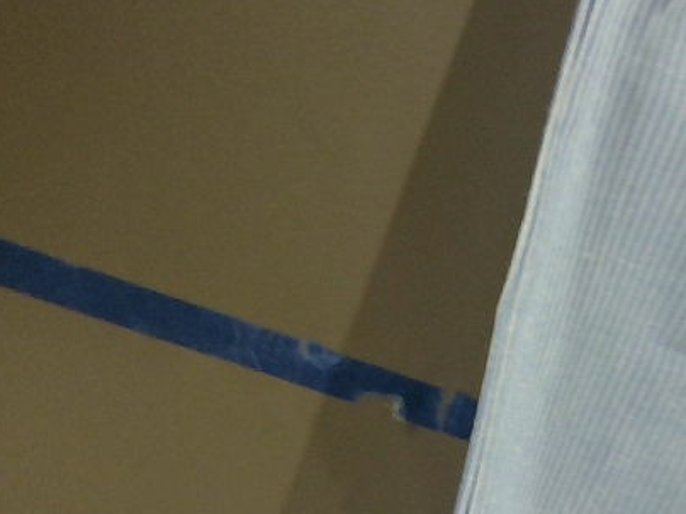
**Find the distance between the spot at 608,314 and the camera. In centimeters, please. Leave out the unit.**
14.3

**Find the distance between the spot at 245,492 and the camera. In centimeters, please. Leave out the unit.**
17.0

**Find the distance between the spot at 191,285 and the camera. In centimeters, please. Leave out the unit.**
16.7

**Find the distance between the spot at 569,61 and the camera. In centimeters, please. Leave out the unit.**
13.7

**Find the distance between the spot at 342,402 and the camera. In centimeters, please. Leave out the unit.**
16.2

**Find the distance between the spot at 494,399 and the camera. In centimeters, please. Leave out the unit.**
14.9

